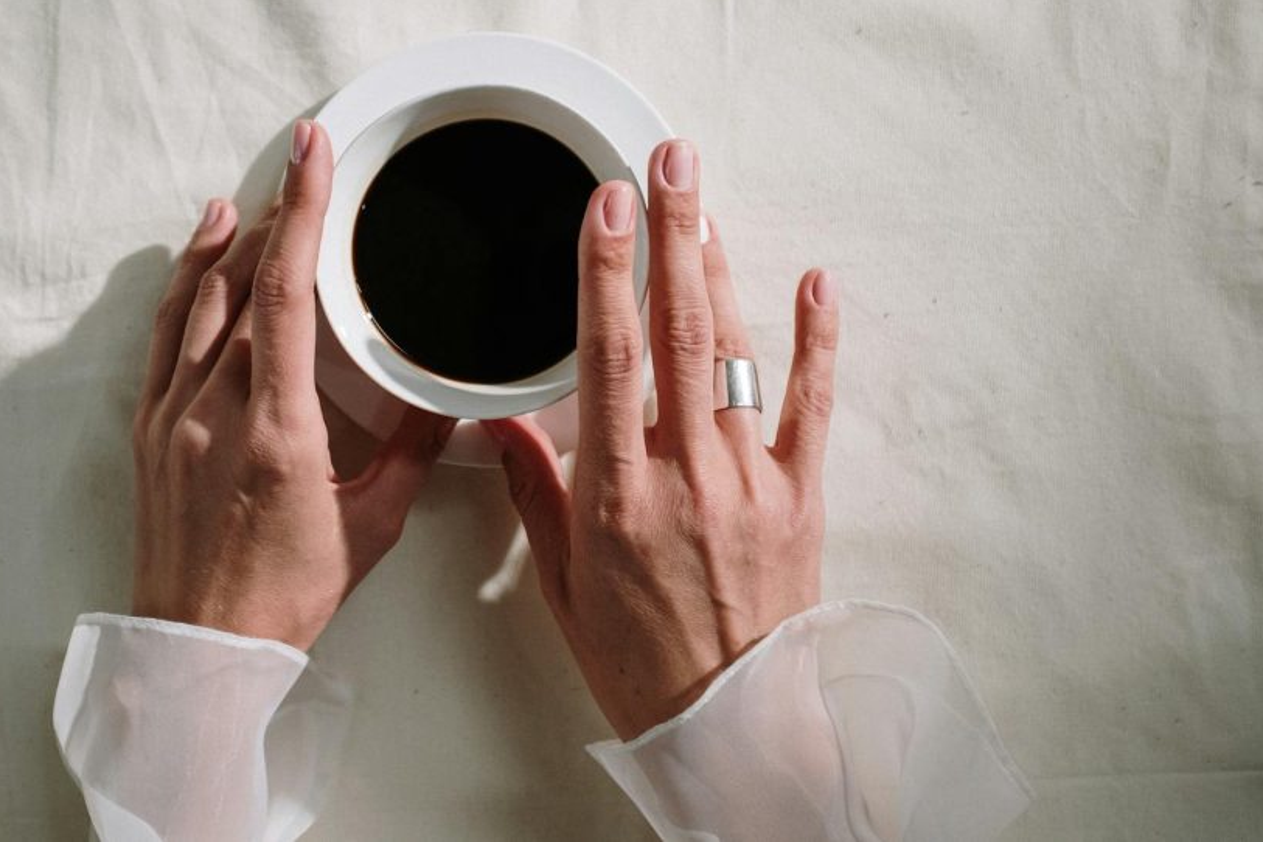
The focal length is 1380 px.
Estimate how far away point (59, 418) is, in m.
0.49
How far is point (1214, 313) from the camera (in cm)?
48.3
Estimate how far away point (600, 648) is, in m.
0.44
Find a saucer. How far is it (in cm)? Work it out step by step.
Pixel: (465, 73)
Edges: (384, 437), (528, 38)
Span in pixels = √((528 − 384)² + (437 − 38)²) = 424 px
True span ≈ 13.5 cm
Distance from the camera = focal length × true span / span in pixels = 1380 × 13.5 / 424 = 43.9 cm
